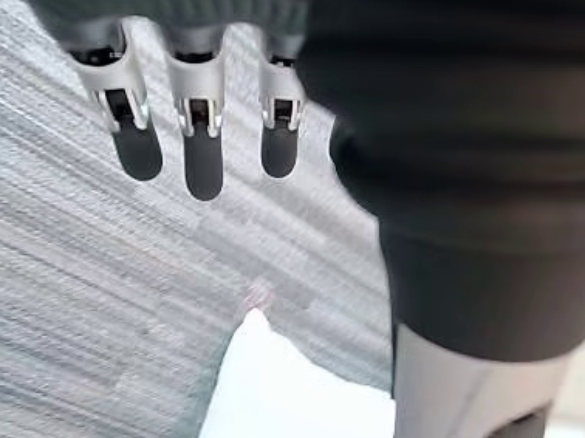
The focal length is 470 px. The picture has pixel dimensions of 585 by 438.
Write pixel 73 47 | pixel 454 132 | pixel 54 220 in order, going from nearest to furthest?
pixel 454 132
pixel 73 47
pixel 54 220

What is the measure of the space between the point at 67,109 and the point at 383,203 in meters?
0.554

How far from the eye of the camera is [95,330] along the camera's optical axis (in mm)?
505

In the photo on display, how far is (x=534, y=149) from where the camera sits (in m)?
0.053

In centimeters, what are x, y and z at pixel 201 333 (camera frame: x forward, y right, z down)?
(56.4, -11.3, 14.2)

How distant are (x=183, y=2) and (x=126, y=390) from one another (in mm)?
520

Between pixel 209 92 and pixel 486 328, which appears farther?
pixel 209 92

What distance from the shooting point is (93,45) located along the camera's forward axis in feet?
0.388

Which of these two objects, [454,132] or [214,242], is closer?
[454,132]

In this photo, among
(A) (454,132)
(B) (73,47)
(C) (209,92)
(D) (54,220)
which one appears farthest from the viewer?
(D) (54,220)

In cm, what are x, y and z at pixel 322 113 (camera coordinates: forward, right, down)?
(72.3, 4.3, -15.4)

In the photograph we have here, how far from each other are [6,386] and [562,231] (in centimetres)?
54.2

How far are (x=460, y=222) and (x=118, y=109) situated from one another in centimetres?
12.2

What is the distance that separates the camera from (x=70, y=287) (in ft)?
1.649

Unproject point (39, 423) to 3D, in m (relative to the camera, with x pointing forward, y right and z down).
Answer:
(0.461, -0.267, 0.214)

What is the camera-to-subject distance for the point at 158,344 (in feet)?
1.754

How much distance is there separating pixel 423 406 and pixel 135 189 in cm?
53.3

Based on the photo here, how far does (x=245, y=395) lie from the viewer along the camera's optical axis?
0.517 meters

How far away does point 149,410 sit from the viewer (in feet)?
1.688

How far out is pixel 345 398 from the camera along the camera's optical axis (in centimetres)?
49.2

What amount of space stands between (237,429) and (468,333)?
484 mm

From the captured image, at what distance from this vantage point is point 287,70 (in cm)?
14.0

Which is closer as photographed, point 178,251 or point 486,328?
point 486,328
